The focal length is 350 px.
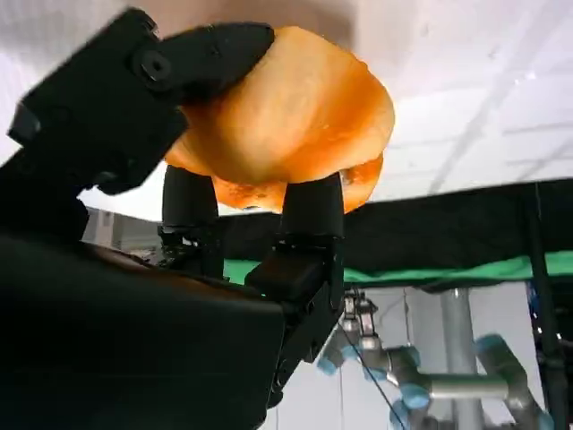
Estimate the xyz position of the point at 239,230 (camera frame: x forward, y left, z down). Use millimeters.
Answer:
(863, 116, 31)

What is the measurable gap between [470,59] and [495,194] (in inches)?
26.42

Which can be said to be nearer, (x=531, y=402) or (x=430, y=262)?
(x=430, y=262)

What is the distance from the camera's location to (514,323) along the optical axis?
1456mm

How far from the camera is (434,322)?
63.26 inches

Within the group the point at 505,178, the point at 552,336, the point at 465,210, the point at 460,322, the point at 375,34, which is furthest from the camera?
the point at 460,322

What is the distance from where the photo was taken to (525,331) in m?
1.438

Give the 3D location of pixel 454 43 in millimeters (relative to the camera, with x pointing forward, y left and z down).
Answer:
(166, -80, -83)

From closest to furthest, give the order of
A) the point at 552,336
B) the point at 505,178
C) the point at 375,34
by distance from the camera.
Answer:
the point at 375,34, the point at 505,178, the point at 552,336

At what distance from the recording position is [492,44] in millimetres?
167

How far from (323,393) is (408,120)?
5.635 ft

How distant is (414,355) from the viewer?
1.234 metres

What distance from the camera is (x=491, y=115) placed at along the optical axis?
244 millimetres

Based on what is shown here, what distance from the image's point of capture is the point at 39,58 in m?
0.175

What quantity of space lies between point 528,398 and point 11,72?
173.3 centimetres

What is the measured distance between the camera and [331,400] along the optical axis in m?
1.680

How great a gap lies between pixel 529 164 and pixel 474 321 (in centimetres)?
138.5

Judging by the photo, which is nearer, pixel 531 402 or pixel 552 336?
pixel 552 336

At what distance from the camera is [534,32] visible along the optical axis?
6.26 inches

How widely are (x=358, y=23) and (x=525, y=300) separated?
5.501 feet

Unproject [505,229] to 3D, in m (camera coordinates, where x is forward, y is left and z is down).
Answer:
(0.736, -0.462, 0.025)

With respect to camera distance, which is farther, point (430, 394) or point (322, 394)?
point (322, 394)

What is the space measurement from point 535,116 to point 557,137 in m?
0.060
